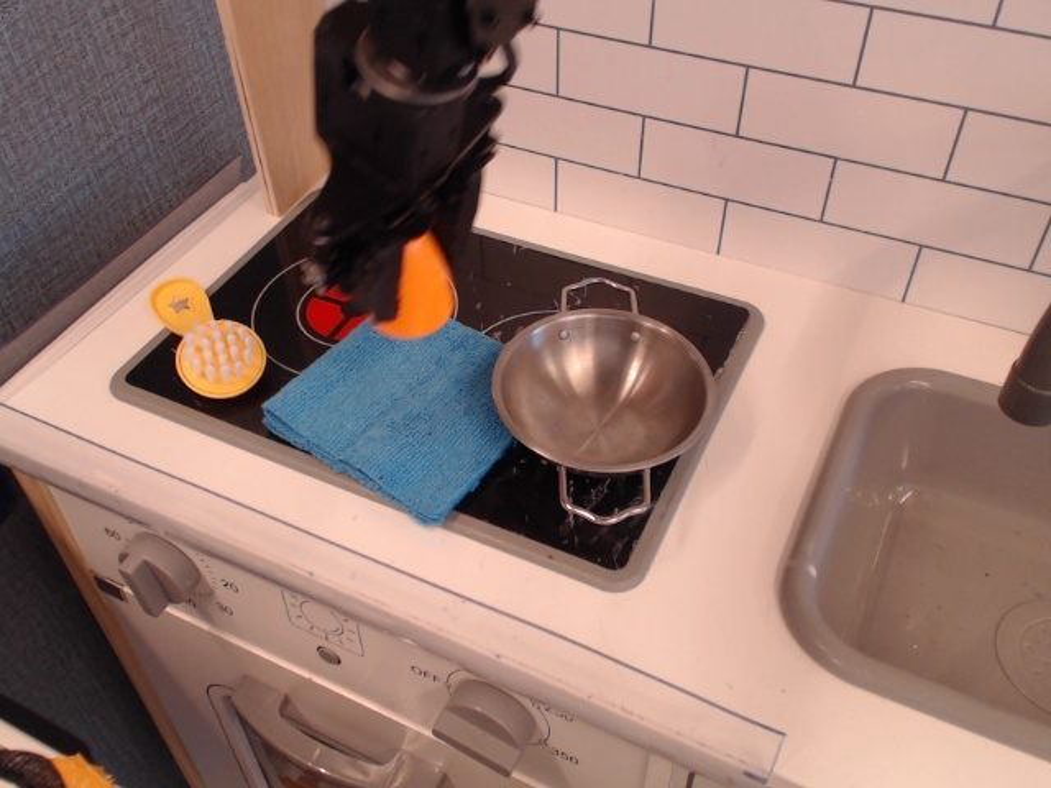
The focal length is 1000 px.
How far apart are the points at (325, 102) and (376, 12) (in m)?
0.048
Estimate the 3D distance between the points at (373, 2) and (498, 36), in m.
0.040
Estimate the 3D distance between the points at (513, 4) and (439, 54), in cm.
2.9
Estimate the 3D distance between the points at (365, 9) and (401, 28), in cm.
3.8
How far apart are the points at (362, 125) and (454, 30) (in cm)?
5.4
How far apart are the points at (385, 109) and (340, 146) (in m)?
0.035
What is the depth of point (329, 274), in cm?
35.5
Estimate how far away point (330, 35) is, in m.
0.328
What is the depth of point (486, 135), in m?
0.404
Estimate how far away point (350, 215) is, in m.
0.343
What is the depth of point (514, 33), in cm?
32.6
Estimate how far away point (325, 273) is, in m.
0.352
